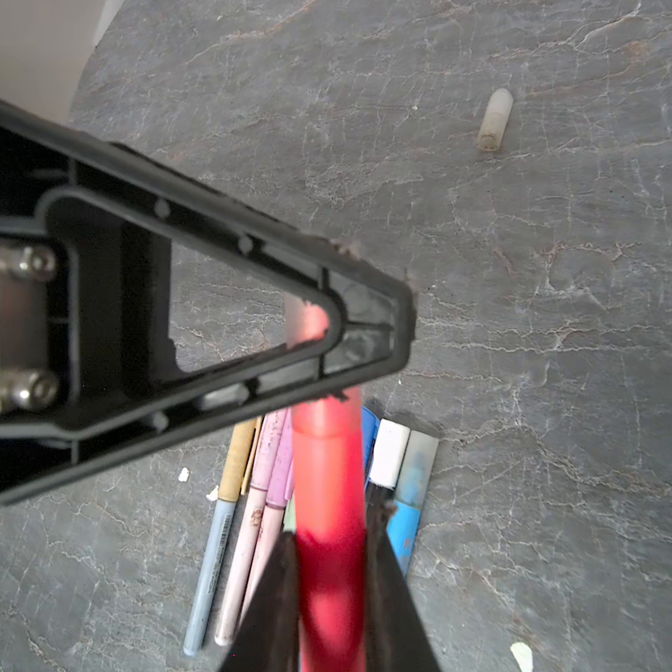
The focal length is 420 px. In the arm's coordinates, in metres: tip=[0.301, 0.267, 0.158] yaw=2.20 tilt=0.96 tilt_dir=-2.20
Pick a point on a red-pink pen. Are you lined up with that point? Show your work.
Red-pink pen: pixel (328, 475)
Where the gripper would land if lowered straight down: (327, 559)
Offset right in the image ≈ 0.008 m
Offset up in the image ≈ 0.016 m
Image right, in the arm's axes = (cos(yaw), sin(yaw)) = (cos(2.20), sin(2.20)) = (-0.589, 0.808)
Image up, in the arm's axes = (-sin(yaw), cos(yaw)) = (-0.808, -0.589)
Move = offset right × image right + offset up × image up = 0.008 × (-0.589, 0.808) + 0.016 × (-0.808, -0.589) = (-0.018, -0.003) m
Target = tip + move = (0.301, 0.267) + (-0.018, -0.003) = (0.283, 0.264) m
Distance to move = √((-0.018)² + (-0.003)²) = 0.018 m
Lined up (within 0.02 m)? 0.018 < 0.02, so yes
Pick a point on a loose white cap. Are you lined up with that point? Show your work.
Loose white cap: pixel (495, 120)
Where the gripper would land if lowered straight down: (327, 559)
Offset right in the image ≈ 0.063 m
Offset up in the image ≈ 0.233 m
Image right, in the arm's axes = (cos(yaw), sin(yaw)) = (cos(2.20), sin(2.20)) = (-0.589, 0.808)
Image up, in the arm's axes = (-sin(yaw), cos(yaw)) = (-0.808, -0.589)
Move = offset right × image right + offset up × image up = 0.063 × (-0.589, 0.808) + 0.233 × (-0.808, -0.589) = (-0.225, -0.086) m
Target = tip + move = (0.301, 0.267) + (-0.225, -0.086) = (0.076, 0.181) m
Distance to move = √((-0.225)² + (-0.086)²) = 0.241 m
Lined up (within 0.02 m)? 0.241 ≥ 0.02, so no
